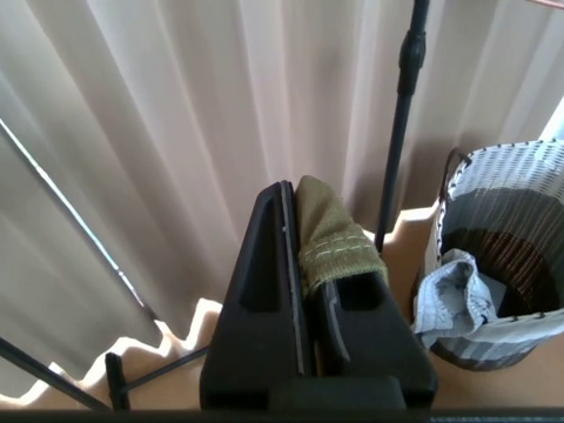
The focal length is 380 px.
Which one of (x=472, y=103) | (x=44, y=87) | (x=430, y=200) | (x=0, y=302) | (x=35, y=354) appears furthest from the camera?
(x=430, y=200)

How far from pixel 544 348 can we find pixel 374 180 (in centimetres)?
63.3

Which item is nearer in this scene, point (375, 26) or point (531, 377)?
point (375, 26)

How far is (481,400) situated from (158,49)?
107.3 centimetres

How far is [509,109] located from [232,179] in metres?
0.831

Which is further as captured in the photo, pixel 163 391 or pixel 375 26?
pixel 163 391

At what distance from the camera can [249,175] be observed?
840mm

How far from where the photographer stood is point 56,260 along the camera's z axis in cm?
78.7

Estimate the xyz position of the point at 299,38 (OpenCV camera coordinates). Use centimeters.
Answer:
(3.1, -32.1, 71.0)

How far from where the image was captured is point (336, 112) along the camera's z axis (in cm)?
84.0

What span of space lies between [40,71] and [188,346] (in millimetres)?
849

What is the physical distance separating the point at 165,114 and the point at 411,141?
2.111 ft

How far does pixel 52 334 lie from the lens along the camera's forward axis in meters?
0.906

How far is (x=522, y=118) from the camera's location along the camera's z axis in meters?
1.184

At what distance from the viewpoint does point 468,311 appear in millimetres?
651

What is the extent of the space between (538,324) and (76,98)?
2.776 ft

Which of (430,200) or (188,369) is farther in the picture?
(430,200)

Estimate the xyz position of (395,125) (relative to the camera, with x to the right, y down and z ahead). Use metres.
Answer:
(0.187, -0.144, 0.644)

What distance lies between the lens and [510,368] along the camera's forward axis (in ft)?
3.341

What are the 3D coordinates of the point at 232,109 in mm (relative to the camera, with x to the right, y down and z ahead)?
(-93, -189, 707)

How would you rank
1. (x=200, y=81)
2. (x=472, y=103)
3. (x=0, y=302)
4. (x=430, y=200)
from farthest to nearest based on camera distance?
1. (x=430, y=200)
2. (x=472, y=103)
3. (x=0, y=302)
4. (x=200, y=81)

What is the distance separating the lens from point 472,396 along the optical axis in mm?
984

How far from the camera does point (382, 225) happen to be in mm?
845
